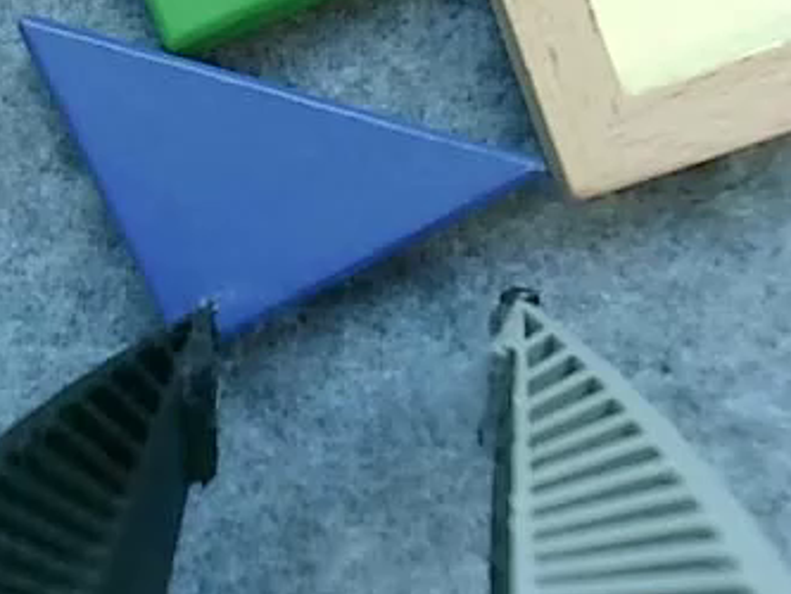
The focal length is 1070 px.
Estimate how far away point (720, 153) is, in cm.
11.9
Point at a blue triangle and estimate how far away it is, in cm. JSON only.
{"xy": [250, 193], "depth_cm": 12.4}
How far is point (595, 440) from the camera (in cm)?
9.7
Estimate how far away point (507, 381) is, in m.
0.11
